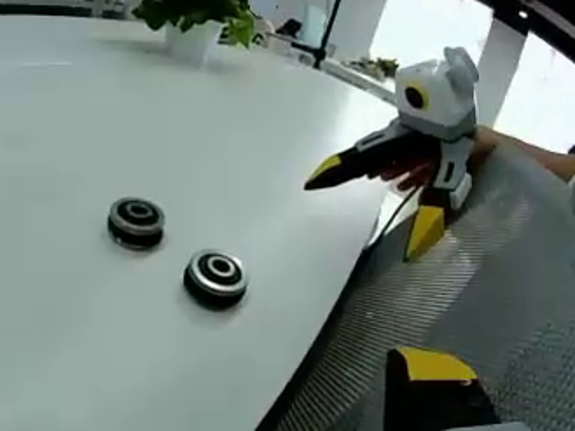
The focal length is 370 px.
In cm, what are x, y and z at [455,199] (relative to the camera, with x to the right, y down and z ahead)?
(15.9, -1.1, 32.1)

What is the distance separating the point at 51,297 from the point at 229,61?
107.1cm

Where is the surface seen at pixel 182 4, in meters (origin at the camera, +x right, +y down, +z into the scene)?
(-0.234, -0.522, 0.778)

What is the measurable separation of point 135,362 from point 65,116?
331 mm

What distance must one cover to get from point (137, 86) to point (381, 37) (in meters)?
5.474

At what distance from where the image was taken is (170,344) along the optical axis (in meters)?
0.199

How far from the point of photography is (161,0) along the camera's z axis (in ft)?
2.527

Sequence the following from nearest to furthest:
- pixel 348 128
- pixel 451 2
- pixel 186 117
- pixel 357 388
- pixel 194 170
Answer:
pixel 357 388 → pixel 194 170 → pixel 186 117 → pixel 348 128 → pixel 451 2

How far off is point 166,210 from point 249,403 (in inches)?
7.18

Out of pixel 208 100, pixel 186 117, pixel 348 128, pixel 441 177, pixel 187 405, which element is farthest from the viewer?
pixel 348 128

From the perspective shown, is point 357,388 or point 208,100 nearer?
point 357,388

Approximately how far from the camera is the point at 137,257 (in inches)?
9.58

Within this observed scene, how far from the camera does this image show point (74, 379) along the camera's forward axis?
0.150 metres

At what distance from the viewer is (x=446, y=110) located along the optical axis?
31.1 centimetres

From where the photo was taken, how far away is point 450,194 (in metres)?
0.320

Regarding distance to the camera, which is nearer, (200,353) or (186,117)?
(200,353)

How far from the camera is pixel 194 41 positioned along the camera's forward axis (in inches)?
33.33

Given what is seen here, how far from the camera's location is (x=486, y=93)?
16.203 feet

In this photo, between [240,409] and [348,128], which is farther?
[348,128]

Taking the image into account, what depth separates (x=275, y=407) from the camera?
0.207 metres

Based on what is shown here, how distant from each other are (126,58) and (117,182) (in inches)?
21.44

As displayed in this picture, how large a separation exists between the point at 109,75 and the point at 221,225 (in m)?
0.424

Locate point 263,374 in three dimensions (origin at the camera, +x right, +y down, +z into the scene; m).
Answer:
(-0.010, 0.097, 0.211)
